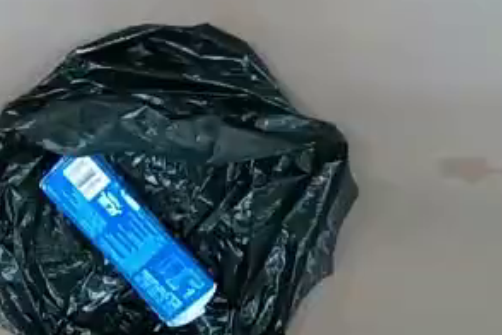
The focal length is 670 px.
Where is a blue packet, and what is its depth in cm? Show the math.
Location: (127, 241)
Endpoints: (58, 160), (201, 314)
Size in the image = √((201 − 58)² + (314 − 160)²) = 210 px
Physical size ≈ 19.0 cm
Depth = focal length × physical size ÷ size in the image = 670 × 19.0 ÷ 210 = 60.6 cm
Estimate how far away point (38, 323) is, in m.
0.64
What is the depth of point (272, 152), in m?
0.54
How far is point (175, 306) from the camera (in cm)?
59.9
